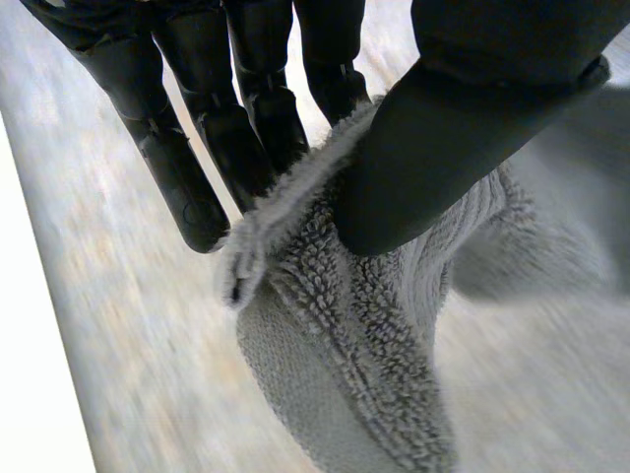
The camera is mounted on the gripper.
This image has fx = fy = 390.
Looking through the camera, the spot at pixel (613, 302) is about 47.2 centimetres away.
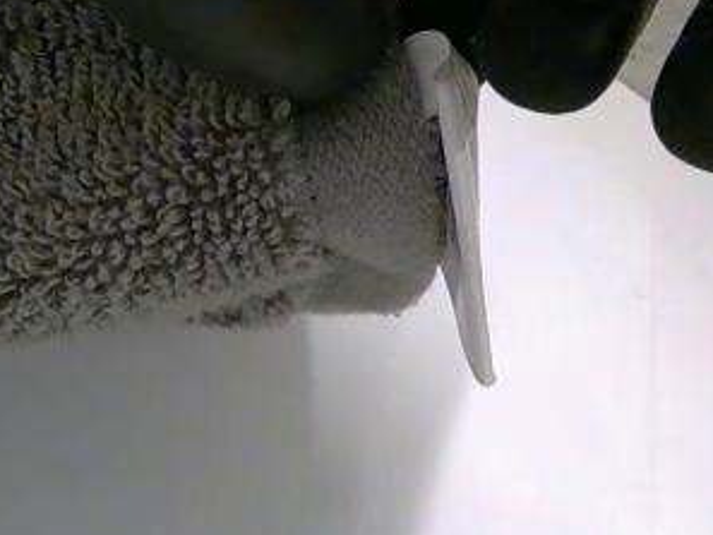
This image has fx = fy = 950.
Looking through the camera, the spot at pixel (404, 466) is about 24.1 centimetres away.
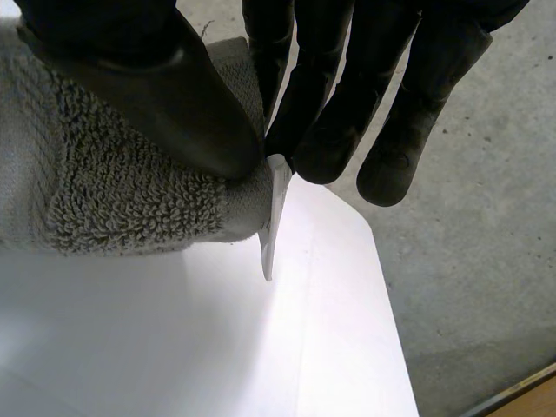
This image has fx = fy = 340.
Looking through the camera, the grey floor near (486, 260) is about 67.8 centimetres away.
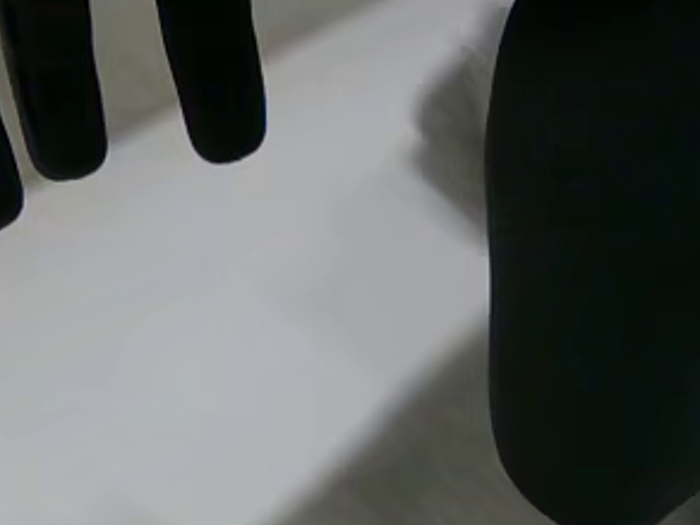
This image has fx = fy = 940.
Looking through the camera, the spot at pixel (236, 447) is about 39.8 centimetres away.
